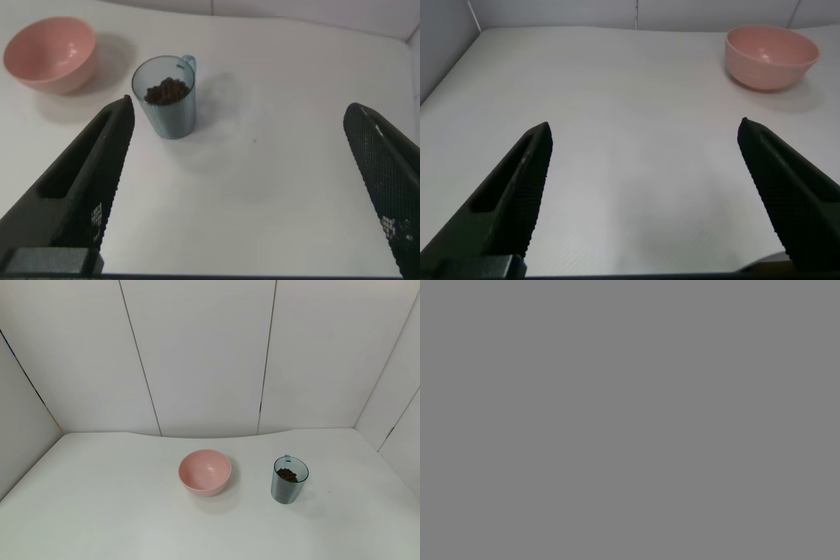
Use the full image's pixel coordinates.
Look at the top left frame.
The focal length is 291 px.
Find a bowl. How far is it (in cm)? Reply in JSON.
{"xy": [51, 53], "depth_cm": 52.2}
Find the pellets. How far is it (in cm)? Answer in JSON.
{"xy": [166, 91], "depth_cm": 42.0}
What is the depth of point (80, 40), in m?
0.516
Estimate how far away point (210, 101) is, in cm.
49.6
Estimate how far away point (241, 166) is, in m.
0.435
